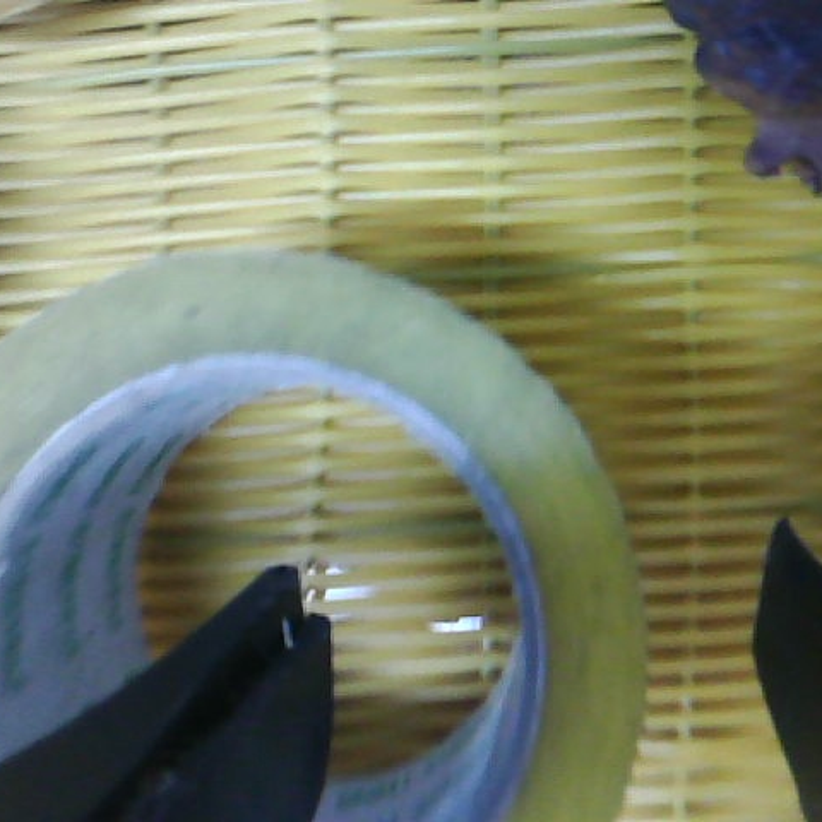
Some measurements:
Need to align with the yellow basket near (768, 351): what's my horizontal and vertical correction? No need to be exact.
right: 4 centimetres, up: 2 centimetres

what's the forward distance to the tape from the fingertips along the gripper's pointing direction
No need to be exact.
1 centimetre

Work out how far left or right the tape is from the claw. No need to be exact.
left: 6 centimetres

How far ahead of your fingertips is the yellow basket, counting only the way the gripper faces? No need to be exact.
6 centimetres

Figure out if the end effector must move up or down in its own image frame to point at the tape.
up

